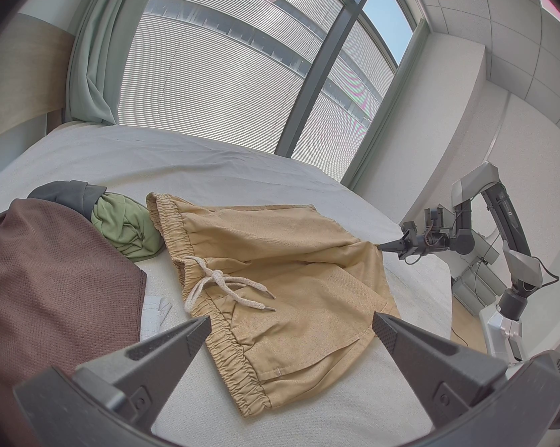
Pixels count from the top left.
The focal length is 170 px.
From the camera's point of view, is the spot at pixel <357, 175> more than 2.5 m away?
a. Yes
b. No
b
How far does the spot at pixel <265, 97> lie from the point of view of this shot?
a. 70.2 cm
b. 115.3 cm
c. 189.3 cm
b
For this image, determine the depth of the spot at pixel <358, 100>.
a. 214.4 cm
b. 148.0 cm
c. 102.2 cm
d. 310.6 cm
b
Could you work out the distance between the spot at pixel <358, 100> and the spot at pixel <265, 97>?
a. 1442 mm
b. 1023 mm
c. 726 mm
b
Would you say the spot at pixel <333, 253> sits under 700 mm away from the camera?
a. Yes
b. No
a
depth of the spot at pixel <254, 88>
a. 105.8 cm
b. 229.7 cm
a
